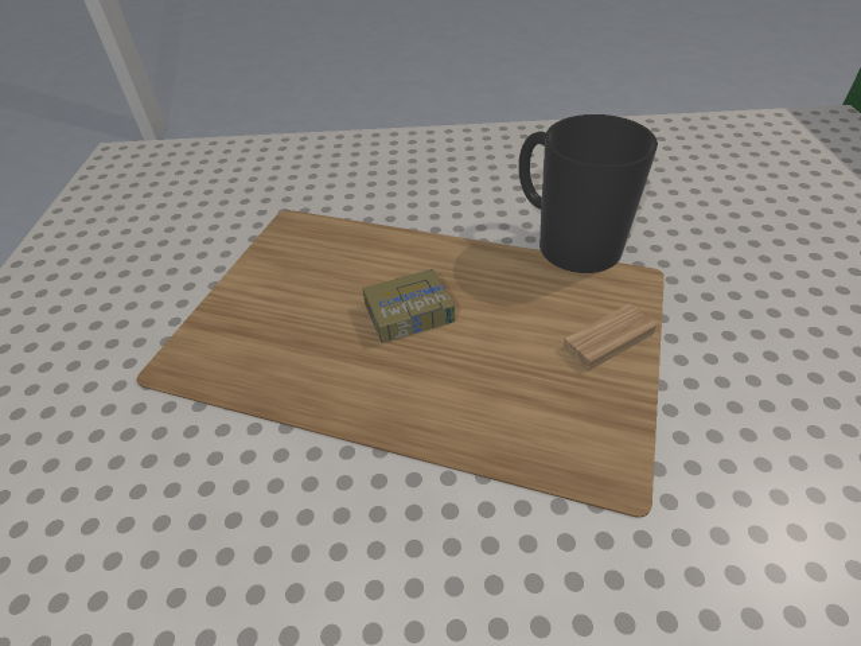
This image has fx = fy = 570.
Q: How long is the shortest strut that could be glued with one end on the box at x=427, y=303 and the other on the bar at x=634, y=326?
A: 8.2 centimeters
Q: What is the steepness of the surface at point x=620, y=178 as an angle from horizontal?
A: 87 deg
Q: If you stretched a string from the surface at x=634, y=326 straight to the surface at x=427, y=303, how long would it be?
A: 15.1 centimeters
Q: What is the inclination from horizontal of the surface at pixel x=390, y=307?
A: 0 deg
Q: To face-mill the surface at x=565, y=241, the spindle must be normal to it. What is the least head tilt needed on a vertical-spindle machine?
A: 87 deg
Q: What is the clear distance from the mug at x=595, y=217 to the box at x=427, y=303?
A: 9.8 centimeters
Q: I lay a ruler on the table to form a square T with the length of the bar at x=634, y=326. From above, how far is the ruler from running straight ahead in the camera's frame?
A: 32 deg
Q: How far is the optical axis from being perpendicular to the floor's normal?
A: 45 deg
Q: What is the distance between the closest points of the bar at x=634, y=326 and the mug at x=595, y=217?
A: 5.0 centimeters
